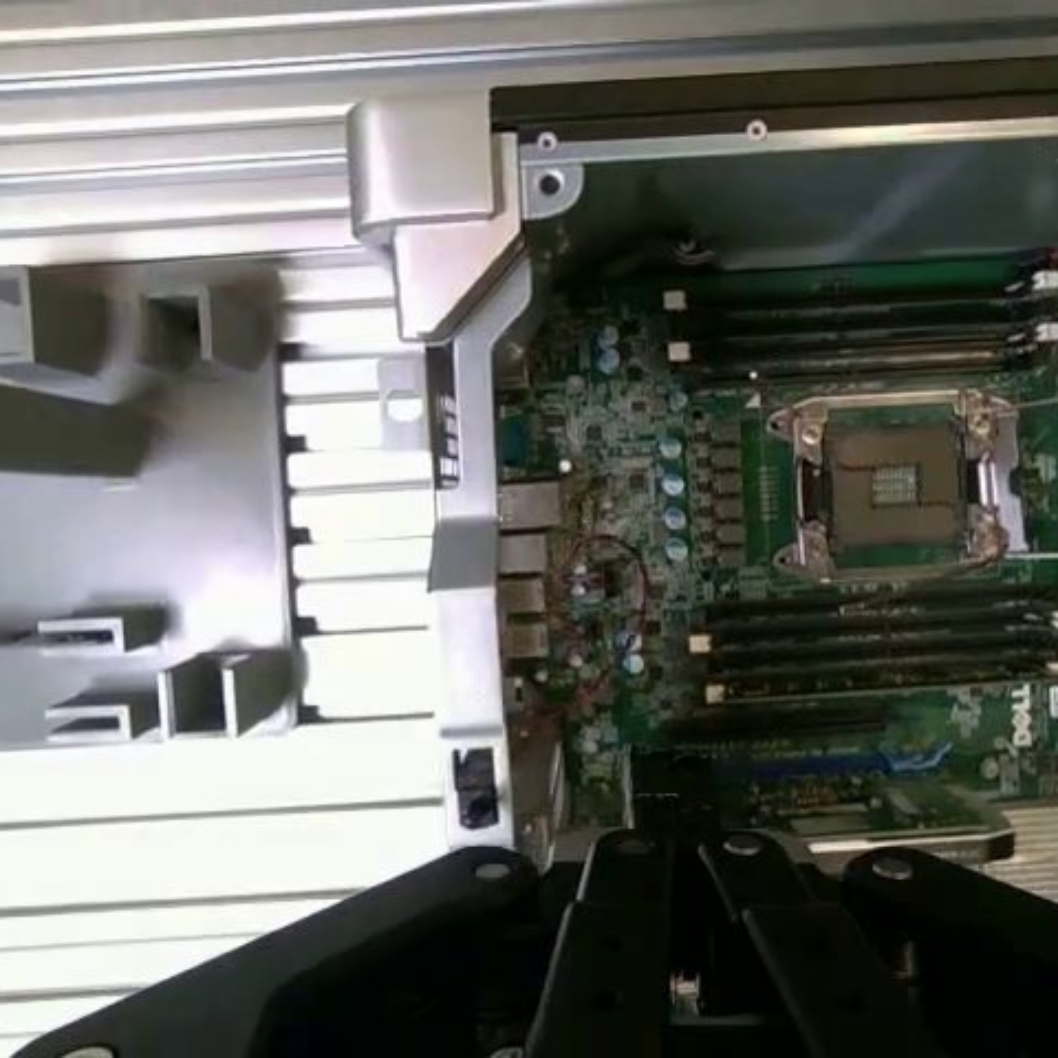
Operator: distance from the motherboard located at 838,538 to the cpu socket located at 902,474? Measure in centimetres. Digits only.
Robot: 3.7
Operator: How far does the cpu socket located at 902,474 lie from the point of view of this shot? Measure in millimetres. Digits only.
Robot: 355
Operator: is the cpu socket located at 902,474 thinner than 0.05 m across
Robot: Nope
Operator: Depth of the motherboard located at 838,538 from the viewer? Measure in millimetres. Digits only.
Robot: 355
